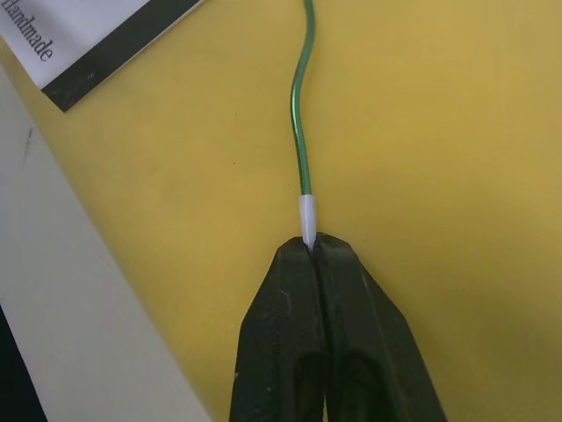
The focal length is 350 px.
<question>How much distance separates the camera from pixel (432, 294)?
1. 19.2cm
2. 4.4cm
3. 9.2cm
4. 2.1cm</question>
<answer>3.</answer>
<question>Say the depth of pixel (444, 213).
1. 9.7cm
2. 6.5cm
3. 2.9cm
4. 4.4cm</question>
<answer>1.</answer>
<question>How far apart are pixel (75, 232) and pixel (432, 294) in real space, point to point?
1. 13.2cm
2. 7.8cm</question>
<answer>1.</answer>
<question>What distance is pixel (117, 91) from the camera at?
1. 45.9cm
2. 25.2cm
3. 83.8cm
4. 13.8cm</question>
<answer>4.</answer>
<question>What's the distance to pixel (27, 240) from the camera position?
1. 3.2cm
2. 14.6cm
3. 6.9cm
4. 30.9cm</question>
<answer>2.</answer>
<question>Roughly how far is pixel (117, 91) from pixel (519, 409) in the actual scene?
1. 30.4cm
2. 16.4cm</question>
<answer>2.</answer>
